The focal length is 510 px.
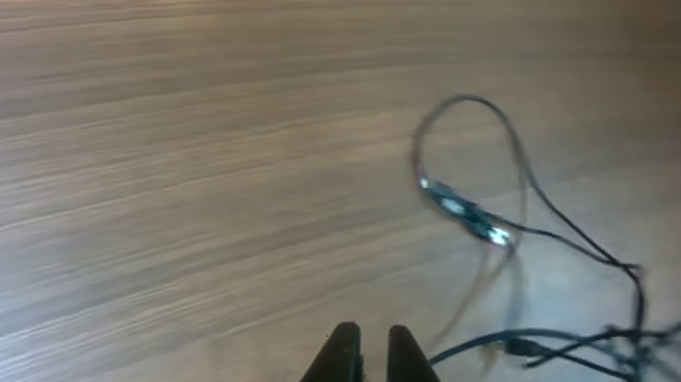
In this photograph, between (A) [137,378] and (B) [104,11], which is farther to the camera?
(B) [104,11]

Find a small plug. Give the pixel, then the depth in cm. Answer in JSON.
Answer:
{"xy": [470, 210], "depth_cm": 43.1}

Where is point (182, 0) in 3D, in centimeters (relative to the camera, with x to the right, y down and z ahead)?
(-12.7, -15.5, 41.2)

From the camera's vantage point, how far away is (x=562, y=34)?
0.521 m

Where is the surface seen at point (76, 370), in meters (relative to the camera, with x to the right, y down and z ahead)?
(-0.162, 0.110, 0.326)

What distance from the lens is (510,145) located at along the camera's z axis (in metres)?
0.463

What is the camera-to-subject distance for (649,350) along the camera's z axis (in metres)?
0.443

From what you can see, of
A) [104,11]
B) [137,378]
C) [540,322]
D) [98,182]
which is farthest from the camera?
[540,322]

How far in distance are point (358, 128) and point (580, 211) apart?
0.229m

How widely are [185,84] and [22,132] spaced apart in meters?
0.112

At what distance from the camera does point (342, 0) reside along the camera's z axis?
0.455m

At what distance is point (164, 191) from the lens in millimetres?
369

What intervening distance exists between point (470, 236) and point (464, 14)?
0.741 feet

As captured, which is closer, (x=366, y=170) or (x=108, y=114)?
(x=108, y=114)

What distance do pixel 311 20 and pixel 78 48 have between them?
0.183m

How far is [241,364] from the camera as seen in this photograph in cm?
35.2

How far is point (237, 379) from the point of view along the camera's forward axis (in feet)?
1.143

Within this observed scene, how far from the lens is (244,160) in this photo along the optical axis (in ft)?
1.280
